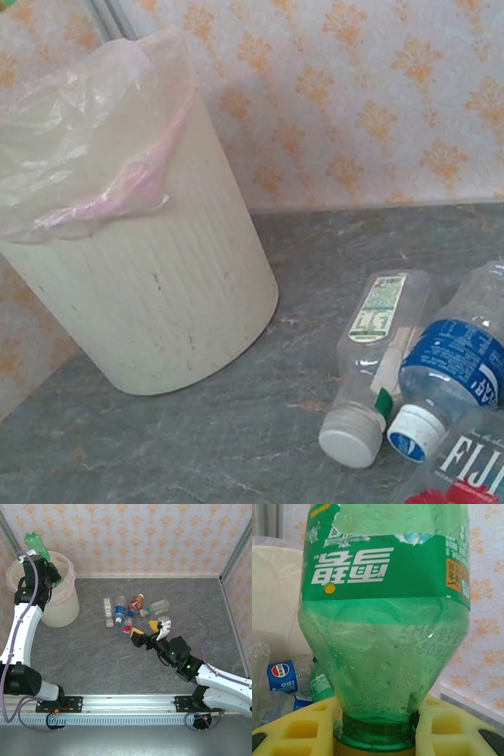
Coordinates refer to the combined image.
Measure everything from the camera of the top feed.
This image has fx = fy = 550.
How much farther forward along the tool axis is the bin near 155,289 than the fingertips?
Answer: Around 13.6 in.
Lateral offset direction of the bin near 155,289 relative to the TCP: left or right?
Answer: Left.
